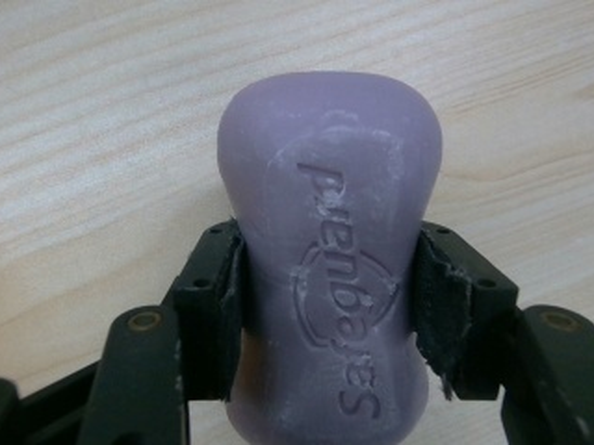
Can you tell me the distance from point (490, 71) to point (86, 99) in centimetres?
15.1

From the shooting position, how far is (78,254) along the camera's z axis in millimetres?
139

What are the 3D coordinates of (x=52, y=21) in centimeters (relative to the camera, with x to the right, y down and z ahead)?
(-8.4, -6.9, 13.6)

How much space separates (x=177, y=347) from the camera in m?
0.06

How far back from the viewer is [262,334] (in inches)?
3.32

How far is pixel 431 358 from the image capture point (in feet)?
0.27

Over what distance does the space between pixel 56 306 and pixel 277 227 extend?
0.10m

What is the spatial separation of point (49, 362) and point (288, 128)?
124mm

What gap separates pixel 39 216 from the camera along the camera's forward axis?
13.7 centimetres

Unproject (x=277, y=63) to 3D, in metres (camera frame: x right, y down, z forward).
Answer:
(-0.007, -0.058, 0.147)

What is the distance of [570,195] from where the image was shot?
0.16 m

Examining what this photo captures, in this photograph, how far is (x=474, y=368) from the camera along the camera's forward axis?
7.4 cm

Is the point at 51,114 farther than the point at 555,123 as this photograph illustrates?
No

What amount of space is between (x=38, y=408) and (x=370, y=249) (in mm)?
62

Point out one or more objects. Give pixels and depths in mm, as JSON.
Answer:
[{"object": "wooden table", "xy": [39, 139], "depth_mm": 137}]

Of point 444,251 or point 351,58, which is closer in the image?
point 444,251

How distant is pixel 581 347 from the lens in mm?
61
